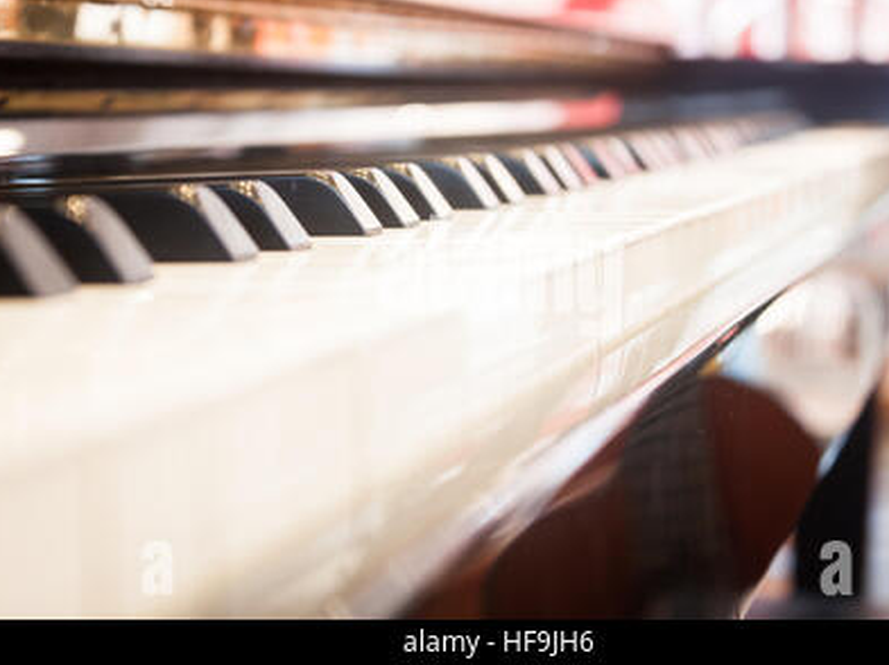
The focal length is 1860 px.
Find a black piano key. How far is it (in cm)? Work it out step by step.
Location: (182, 222)
Edge pixels: (100, 193), (256, 249)
Span in the image = √((256 − 100)² + (249 − 193)²) = 166 px
Actual span ≈ 4.5 cm
Depth = focal length × actual span ÷ span in the image = 1860 × 4.5 ÷ 166 = 50.4 cm
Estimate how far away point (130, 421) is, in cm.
35.1
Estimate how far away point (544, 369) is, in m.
0.517
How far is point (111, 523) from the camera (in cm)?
35.6
